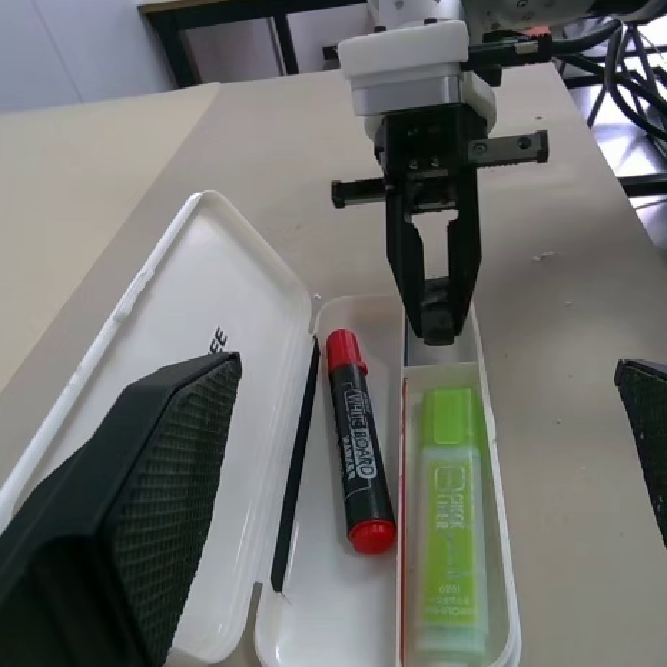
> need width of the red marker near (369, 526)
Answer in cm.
around 1.6 centimeters
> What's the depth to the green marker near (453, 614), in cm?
around 17.7 centimeters
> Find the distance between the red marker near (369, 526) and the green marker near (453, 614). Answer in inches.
around 1.6 inches
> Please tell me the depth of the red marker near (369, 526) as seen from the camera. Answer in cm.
around 20.2 centimeters
